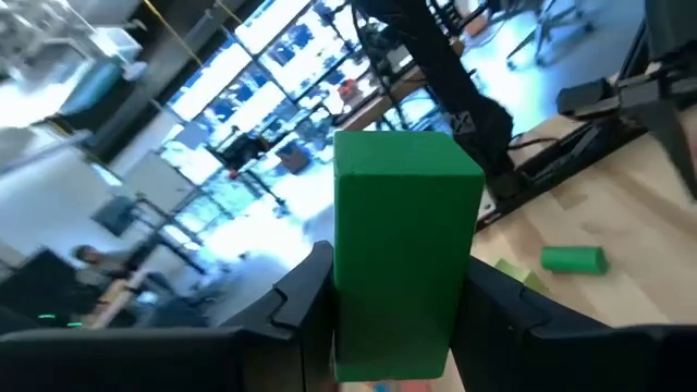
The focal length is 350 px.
jaw alignment to the green rectangular block at (404, 253)	0.00 m to the right and 0.02 m up
